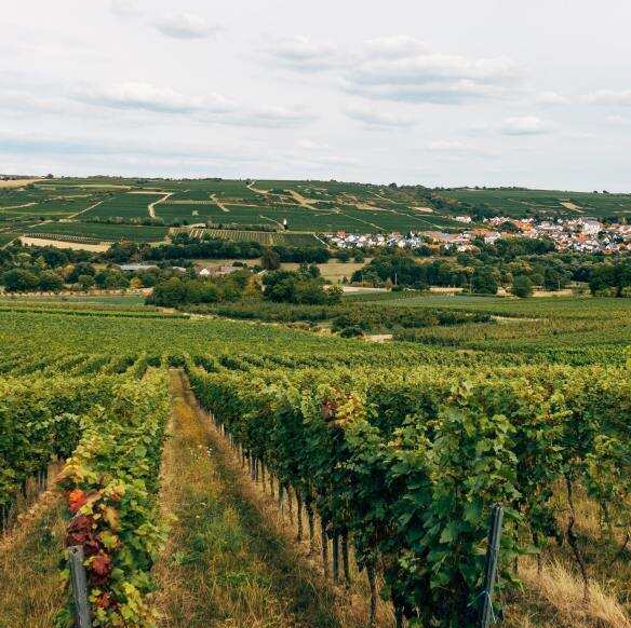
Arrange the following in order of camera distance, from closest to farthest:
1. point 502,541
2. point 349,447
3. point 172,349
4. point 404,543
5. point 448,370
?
point 502,541 < point 404,543 < point 349,447 < point 448,370 < point 172,349

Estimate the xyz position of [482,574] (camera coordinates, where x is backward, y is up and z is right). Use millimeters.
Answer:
(-5056, -2255, 1439)

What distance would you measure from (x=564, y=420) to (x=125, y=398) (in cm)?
754

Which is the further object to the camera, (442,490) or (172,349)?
(172,349)

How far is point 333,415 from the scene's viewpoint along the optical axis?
8023mm

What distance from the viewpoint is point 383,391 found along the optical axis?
17.6 meters

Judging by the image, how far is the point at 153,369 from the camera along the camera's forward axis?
40.5 m

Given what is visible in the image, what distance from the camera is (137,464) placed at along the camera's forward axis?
663cm

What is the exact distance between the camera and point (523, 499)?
8.32 metres

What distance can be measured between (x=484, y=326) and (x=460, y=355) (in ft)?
77.8

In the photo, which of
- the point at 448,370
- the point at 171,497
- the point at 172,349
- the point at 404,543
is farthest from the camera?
the point at 172,349

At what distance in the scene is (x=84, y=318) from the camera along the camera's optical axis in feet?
229

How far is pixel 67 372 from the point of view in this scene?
32.3m

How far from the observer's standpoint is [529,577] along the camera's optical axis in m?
8.20

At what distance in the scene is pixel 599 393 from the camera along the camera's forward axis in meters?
11.4

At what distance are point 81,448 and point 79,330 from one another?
56386mm

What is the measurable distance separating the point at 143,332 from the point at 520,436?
183 feet

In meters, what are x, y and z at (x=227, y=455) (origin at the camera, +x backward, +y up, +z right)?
(-20.67, -5.08, -3.15)

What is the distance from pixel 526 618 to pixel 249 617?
3.26 metres

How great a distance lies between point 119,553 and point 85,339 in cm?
4846

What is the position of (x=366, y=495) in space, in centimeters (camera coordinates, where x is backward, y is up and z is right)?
(-695, -217, 61)

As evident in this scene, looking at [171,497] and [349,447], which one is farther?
[171,497]

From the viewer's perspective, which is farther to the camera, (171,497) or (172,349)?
(172,349)
